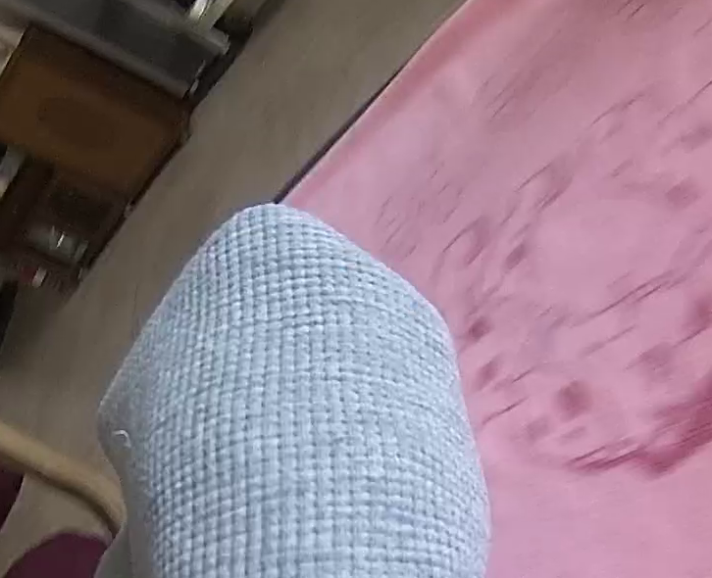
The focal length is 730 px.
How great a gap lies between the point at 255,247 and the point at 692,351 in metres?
0.184

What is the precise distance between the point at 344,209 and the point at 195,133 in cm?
186.6

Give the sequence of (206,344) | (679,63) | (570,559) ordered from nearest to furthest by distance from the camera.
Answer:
(206,344) < (570,559) < (679,63)

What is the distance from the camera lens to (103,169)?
88.89 inches

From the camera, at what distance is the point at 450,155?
0.428 metres

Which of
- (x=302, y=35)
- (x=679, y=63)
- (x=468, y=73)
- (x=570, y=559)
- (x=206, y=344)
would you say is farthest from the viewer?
(x=302, y=35)

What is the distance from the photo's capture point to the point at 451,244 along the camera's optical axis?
0.391 m

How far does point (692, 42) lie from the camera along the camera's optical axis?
321mm

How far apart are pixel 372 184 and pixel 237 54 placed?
77.20 inches

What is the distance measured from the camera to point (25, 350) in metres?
2.990

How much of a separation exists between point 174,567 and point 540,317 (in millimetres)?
245

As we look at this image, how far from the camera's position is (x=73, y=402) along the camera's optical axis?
6.981ft

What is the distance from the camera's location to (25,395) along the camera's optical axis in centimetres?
267.9

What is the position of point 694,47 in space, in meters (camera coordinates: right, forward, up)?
(0.161, 0.319, 0.125)

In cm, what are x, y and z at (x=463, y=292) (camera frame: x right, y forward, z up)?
(5.3, 36.7, -0.1)

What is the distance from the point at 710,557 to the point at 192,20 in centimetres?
220.4

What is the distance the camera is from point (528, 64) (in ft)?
1.351

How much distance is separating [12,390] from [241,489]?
3179mm

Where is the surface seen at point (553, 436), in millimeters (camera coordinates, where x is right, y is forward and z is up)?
(80, 284, -57)

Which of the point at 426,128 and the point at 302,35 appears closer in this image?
the point at 426,128

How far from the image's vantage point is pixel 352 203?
487 mm

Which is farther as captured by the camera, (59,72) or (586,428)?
(59,72)

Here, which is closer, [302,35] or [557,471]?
[557,471]
